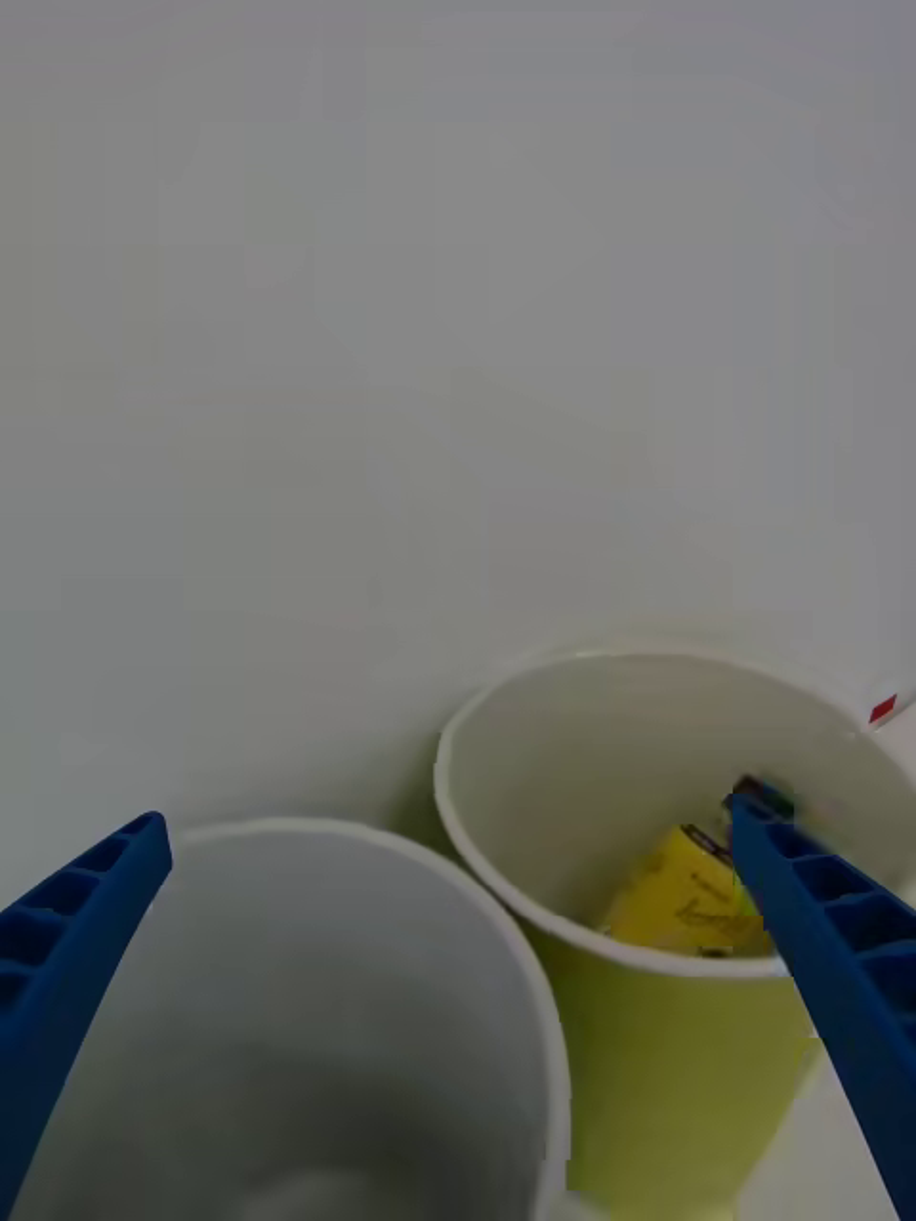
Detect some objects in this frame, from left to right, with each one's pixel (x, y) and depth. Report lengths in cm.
1. white cup: [310, 1019]; 33.4 cm
2. yellow-green cup: [560, 775]; 42.7 cm

